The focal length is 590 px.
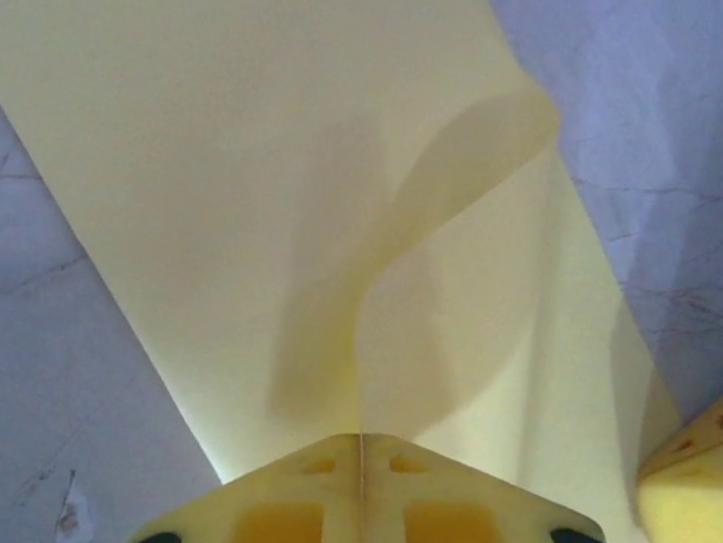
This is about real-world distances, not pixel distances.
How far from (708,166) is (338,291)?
11.4 cm

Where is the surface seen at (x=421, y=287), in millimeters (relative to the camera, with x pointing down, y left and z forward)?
(3, -12, 117)

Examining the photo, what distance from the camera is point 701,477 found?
0.402 ft

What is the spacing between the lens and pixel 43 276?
89 mm

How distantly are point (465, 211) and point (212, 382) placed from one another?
0.060m

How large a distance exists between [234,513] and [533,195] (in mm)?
92

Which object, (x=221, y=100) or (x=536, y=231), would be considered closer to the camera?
(x=221, y=100)

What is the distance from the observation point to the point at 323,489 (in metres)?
0.074

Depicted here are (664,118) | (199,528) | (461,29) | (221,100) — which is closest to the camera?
(199,528)

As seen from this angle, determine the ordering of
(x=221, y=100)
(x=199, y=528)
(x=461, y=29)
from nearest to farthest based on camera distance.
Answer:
(x=199, y=528), (x=221, y=100), (x=461, y=29)

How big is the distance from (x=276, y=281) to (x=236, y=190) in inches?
0.68

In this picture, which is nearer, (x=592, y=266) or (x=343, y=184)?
(x=343, y=184)

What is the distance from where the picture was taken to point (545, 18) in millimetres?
136

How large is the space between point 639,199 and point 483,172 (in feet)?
0.155

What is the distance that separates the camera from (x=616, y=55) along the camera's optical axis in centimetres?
14.6

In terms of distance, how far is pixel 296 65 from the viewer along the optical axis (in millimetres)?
109

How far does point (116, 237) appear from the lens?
9.4 centimetres

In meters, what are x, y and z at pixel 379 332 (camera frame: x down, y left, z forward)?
(0.011, -0.003, 0.113)

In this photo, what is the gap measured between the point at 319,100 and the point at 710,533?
115 millimetres

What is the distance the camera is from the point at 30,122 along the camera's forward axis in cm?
9.0

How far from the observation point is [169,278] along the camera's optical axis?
0.097m

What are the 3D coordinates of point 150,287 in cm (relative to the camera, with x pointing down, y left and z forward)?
(0.3, 3.4, 9.6)

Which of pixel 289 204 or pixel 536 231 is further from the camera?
pixel 536 231
